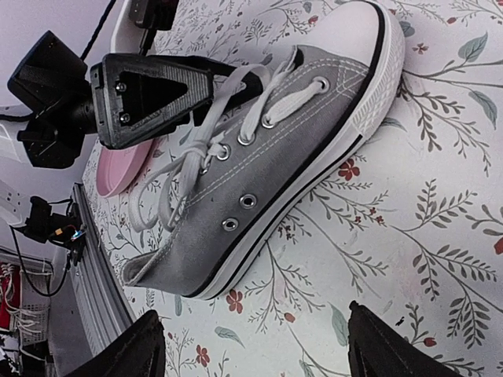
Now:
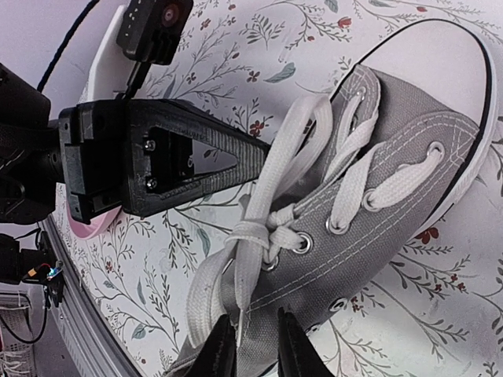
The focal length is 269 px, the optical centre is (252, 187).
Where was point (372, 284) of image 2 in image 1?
[302, 215]
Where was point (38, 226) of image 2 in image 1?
[70, 197]
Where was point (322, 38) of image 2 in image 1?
[295, 33]
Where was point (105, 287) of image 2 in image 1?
[117, 239]
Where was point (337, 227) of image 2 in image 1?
[246, 139]
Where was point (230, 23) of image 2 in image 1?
[236, 27]
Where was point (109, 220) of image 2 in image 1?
[128, 180]
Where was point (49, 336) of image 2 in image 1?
[64, 294]
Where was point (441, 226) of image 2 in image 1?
[362, 165]
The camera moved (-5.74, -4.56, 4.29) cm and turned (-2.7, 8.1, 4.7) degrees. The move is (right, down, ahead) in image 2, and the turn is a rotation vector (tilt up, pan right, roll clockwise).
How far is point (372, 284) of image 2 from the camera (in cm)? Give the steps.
Match in image 1: (302, 215)
Lens distortion: too large to triangulate
Depth ≈ 13.2 cm
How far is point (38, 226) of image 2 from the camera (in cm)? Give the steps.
Match in image 1: (70, 197)
Lens distortion: too large to triangulate
Depth ≈ 55.3 cm
